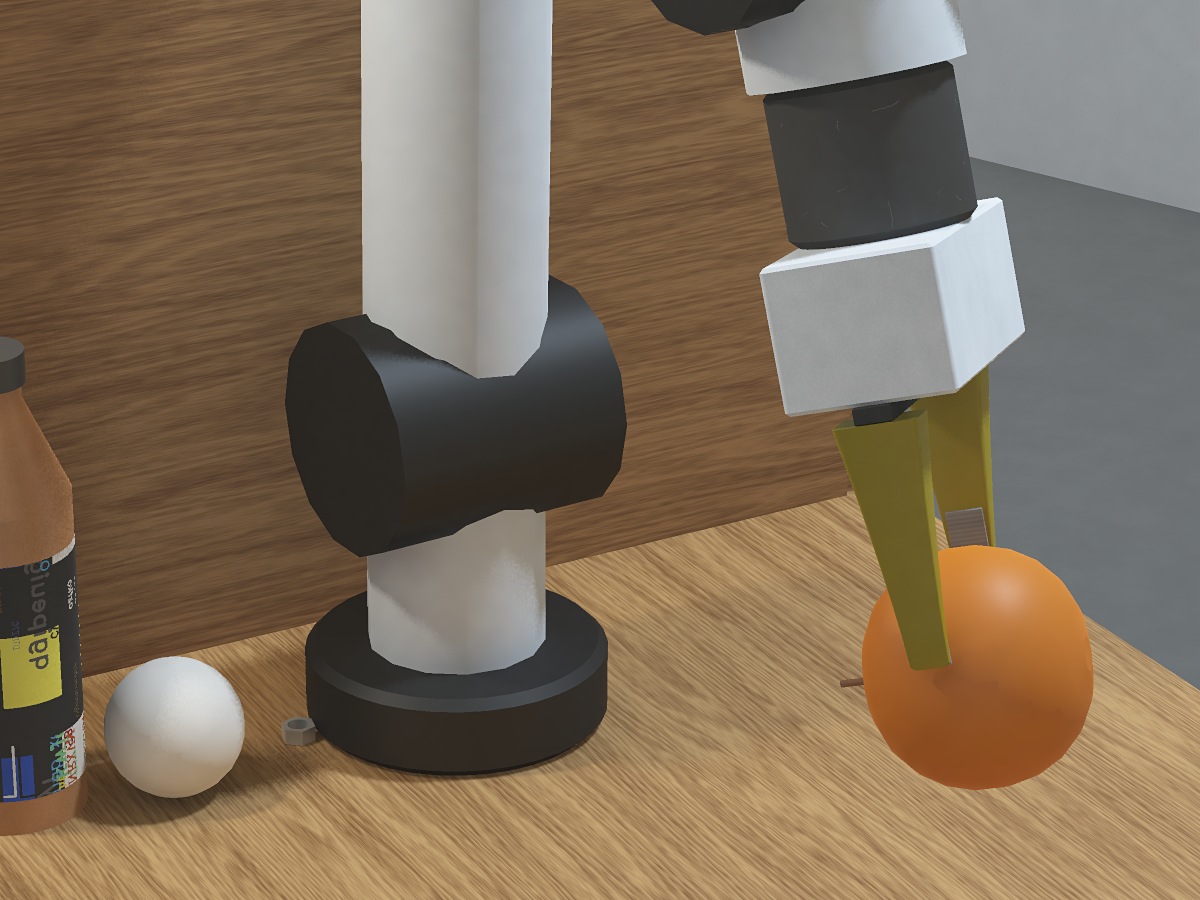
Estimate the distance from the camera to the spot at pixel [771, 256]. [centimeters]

roughly 174 centimetres

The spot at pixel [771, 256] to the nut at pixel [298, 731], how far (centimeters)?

roughly 34 centimetres

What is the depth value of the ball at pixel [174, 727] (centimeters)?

roughly 149 centimetres

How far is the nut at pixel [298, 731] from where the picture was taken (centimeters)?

roughly 156 centimetres

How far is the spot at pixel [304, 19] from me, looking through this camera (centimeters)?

roughly 157 centimetres

